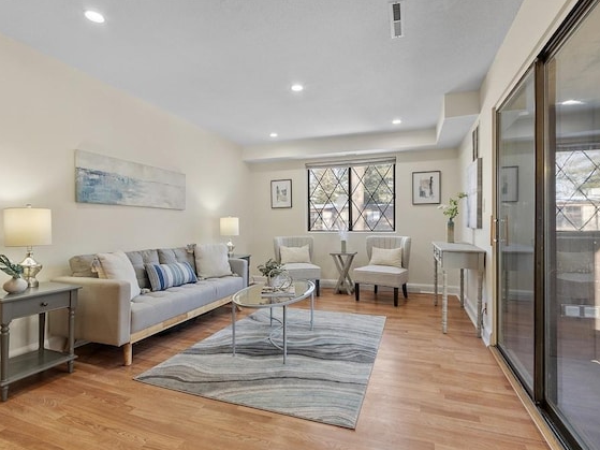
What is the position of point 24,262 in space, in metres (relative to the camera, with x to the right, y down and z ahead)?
(-2.04, 0.28, 2.39)

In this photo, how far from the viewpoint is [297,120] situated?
14.1 ft

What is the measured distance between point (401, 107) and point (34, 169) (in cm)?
373

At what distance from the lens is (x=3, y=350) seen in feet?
6.73

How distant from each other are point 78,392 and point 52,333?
2.79ft

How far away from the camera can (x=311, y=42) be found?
7.99 ft

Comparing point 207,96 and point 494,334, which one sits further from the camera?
point 207,96

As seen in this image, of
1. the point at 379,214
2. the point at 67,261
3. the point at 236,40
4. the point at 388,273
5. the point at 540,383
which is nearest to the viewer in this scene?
the point at 540,383

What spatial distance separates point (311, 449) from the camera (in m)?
1.57

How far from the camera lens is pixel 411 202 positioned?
5.08 m

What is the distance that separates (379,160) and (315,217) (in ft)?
4.91

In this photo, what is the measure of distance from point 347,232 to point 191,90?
3263 millimetres

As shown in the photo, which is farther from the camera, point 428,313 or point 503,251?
point 428,313

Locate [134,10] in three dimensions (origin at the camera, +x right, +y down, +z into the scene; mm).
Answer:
(-1077, -1403, 2087)

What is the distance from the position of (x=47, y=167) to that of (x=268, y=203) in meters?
3.55

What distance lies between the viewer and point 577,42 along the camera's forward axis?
1.47 metres

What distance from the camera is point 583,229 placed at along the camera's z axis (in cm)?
143

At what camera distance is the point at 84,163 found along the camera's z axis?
3.02 m

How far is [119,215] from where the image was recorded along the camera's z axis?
340cm

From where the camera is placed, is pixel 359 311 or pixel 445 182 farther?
pixel 445 182

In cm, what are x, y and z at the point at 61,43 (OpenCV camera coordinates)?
(-185, -141, 250)

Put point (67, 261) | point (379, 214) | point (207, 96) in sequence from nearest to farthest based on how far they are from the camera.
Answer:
point (67, 261) < point (207, 96) < point (379, 214)

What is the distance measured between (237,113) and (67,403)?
3.29 m
